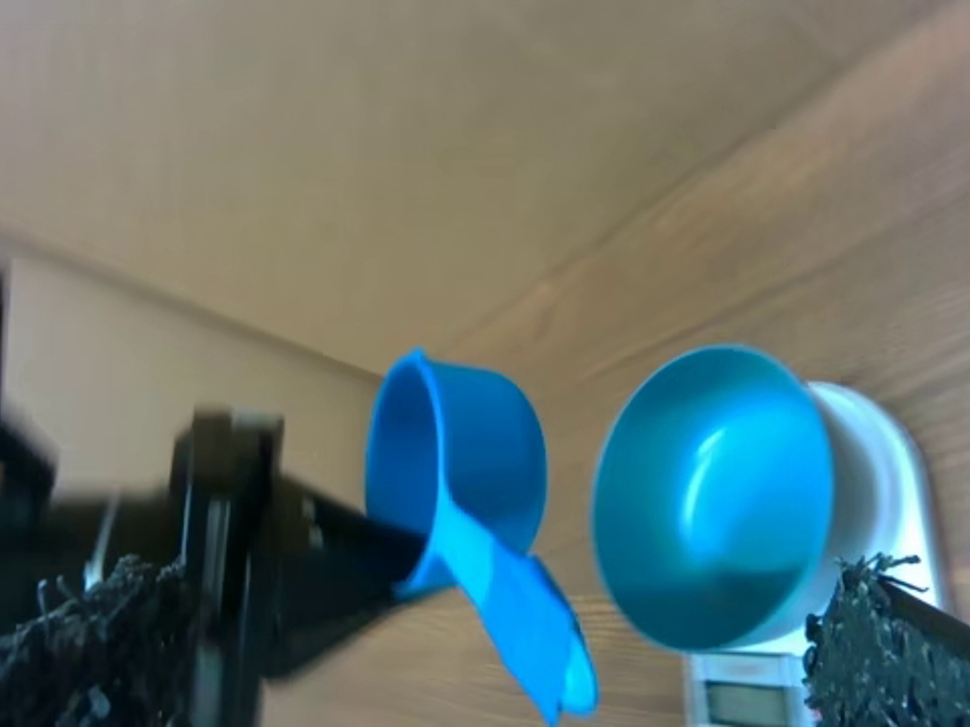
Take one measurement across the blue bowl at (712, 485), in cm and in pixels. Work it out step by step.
Real span ≈ 16.2 cm
Opposite edges: (712, 348), (712, 649)
Apparent span = 649 - 348 = 301 px
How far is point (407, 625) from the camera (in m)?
0.806
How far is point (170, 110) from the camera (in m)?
0.601
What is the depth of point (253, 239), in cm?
76.9
